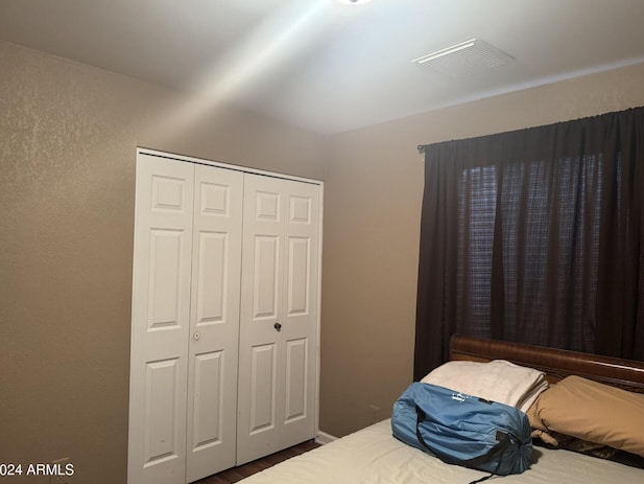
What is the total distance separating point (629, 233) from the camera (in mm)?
2174

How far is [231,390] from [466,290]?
1735mm

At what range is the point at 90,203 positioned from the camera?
95.6 inches

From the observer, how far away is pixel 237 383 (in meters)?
3.12

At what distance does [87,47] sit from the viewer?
7.21ft

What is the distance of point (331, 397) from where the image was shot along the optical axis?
3.59 meters

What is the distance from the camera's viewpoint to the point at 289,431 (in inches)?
136

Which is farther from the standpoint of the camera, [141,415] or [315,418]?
[315,418]

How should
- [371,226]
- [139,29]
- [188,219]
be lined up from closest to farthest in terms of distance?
[139,29] → [188,219] → [371,226]

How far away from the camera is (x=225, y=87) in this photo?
269 centimetres

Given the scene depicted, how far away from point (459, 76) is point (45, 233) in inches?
93.1

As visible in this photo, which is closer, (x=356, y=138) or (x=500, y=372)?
(x=500, y=372)

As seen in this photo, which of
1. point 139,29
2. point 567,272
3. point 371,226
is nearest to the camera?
point 139,29

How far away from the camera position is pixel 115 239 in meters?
2.52

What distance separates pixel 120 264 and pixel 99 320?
32cm

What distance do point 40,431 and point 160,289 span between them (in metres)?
0.93

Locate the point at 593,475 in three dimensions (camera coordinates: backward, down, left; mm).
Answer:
(-1696, 898, -1047)

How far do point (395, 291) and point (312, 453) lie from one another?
154 cm

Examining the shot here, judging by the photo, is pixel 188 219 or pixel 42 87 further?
pixel 188 219

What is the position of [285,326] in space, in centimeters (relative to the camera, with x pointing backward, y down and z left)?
(-343, 66, 28)

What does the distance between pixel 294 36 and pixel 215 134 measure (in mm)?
1150

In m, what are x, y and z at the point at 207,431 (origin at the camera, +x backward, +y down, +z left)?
(-2.95, 1.26, 0.77)

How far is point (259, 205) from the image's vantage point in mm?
3246
